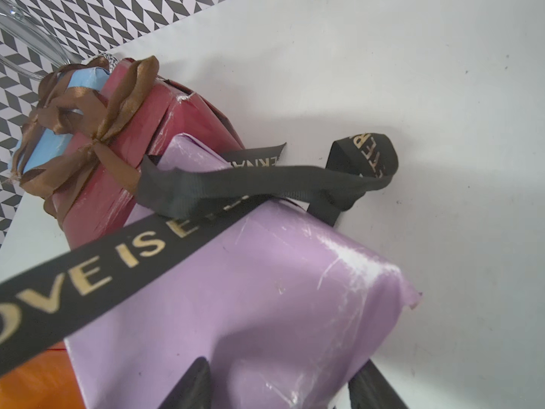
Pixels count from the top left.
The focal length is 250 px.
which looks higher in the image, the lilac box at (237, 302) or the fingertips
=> In the image, the lilac box at (237, 302) appears higher than the fingertips.
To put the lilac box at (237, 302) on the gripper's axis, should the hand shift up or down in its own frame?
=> It's up in the gripper's frame.
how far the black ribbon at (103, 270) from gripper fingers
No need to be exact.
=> My estimate: 7 centimetres.
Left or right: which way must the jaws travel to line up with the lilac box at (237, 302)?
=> Confirmed: left.
